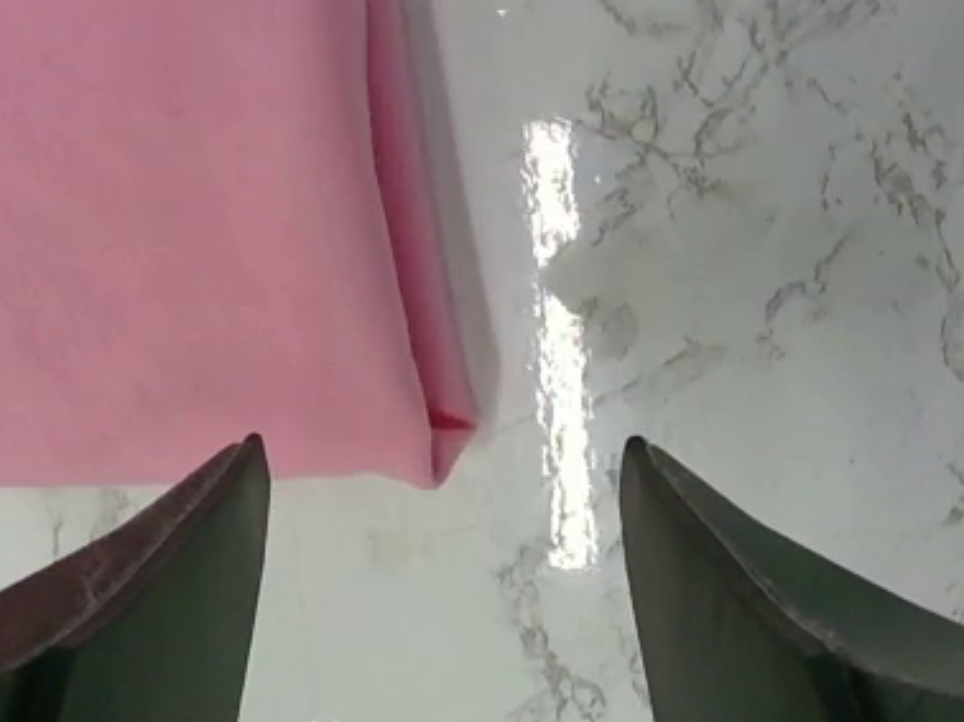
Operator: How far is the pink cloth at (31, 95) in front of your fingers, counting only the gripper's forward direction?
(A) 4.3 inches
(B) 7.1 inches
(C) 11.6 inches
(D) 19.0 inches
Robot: A
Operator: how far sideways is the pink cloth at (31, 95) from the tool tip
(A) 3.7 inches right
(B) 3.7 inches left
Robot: B
